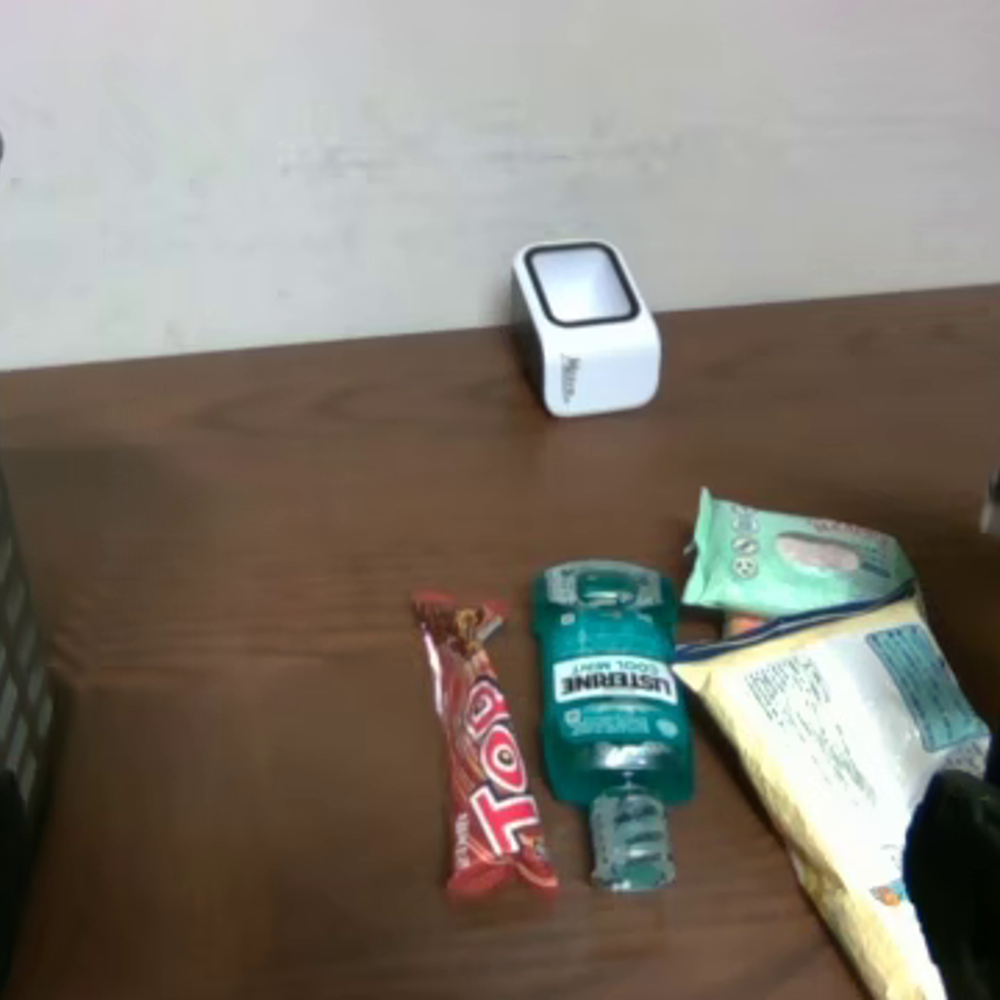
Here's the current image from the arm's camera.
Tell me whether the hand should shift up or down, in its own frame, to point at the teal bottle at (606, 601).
down

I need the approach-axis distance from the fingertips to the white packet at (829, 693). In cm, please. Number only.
24.6

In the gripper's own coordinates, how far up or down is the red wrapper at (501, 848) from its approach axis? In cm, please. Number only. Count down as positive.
+22.0

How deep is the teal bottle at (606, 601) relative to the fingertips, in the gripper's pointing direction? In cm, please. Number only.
32.2

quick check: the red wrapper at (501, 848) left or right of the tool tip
right

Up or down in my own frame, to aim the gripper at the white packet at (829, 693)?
down

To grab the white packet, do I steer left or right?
right

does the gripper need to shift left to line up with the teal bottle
no

